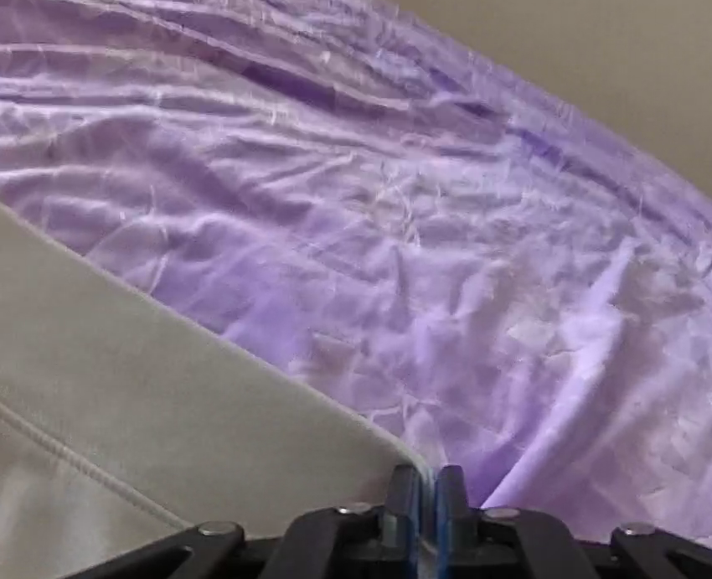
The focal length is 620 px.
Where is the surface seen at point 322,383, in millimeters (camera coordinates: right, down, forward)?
(-16, 42, 282)

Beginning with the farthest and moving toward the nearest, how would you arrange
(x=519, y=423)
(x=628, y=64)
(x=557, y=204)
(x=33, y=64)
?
(x=628, y=64)
(x=557, y=204)
(x=33, y=64)
(x=519, y=423)

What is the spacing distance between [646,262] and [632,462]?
326 millimetres

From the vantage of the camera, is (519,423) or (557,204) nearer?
(519,423)

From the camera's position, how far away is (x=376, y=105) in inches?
23.52

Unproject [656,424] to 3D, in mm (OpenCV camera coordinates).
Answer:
(187, 83, 355)

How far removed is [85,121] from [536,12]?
4.632ft

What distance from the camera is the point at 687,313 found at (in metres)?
0.539

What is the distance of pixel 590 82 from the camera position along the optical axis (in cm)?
148.7

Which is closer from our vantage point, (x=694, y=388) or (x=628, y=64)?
(x=694, y=388)

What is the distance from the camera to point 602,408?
336mm

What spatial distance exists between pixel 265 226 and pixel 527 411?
0.591ft

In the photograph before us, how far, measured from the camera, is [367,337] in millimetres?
319

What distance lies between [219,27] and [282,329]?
0.357 meters

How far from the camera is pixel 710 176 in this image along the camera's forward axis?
57.85 inches

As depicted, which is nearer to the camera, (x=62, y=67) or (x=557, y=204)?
(x=62, y=67)

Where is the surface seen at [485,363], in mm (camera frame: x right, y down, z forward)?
(71, 41, 340)

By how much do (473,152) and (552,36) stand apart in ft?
3.481

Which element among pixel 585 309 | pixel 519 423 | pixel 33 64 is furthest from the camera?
pixel 585 309

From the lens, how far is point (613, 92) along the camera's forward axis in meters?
1.479

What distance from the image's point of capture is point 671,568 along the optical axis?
0.232ft

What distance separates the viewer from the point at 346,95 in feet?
1.884

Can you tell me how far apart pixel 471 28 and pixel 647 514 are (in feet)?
4.842
